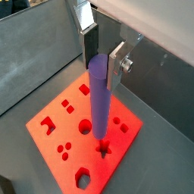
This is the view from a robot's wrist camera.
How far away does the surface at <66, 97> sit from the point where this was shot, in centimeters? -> 36.4 centimeters.
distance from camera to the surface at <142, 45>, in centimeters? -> 35.8 centimeters.
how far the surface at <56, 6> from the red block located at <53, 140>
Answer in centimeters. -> 43.5 centimeters.
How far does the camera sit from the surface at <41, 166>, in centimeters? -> 31.4 centimeters.
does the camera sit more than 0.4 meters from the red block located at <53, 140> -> Nope.
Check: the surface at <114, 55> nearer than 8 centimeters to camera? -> Nope.
